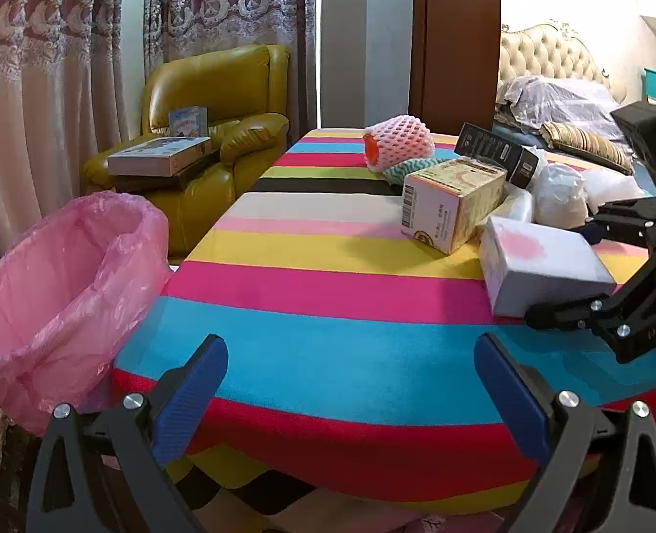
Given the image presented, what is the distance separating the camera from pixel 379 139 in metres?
0.331

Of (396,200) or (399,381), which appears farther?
(396,200)

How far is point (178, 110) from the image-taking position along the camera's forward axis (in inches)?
49.42

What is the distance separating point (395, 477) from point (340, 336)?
9.0 centimetres

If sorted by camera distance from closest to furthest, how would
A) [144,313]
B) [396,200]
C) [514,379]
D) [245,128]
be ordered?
[514,379] → [144,313] → [396,200] → [245,128]

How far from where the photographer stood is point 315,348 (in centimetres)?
17.2

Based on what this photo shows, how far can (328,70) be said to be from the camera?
151.2 centimetres

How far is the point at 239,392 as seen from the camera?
0.150m

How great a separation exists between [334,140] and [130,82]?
1.683 meters

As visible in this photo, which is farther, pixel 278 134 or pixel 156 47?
pixel 156 47

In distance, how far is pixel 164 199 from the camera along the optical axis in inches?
38.06

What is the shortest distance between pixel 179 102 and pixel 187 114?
275 mm

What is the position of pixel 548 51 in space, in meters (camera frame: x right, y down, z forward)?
(1.764, -1.755, 1.453)

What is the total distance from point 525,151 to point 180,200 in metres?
1.050

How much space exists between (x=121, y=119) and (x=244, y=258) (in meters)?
1.789

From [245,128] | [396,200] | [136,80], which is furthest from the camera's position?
[136,80]

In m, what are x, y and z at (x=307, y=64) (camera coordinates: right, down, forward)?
(-0.156, -1.262, 1.573)

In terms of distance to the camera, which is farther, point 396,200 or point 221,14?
point 221,14

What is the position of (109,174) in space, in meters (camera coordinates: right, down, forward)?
(-0.898, -0.354, 0.940)

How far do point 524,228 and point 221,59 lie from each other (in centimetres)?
178.8

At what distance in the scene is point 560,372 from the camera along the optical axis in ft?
0.443

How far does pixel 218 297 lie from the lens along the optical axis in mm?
208

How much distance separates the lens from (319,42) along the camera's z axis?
141.0 cm
